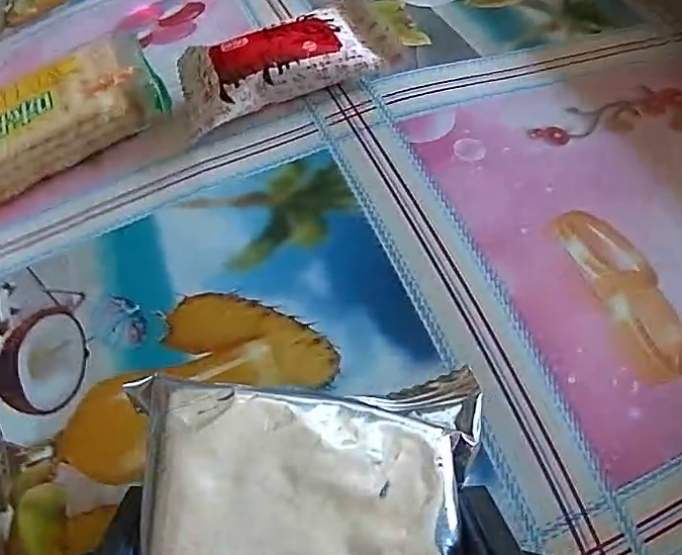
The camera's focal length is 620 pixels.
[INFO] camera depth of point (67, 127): 7.3 in
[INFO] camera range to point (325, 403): 4.4 in
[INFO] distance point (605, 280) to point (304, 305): 3.1 in
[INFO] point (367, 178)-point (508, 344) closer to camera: point (508, 344)
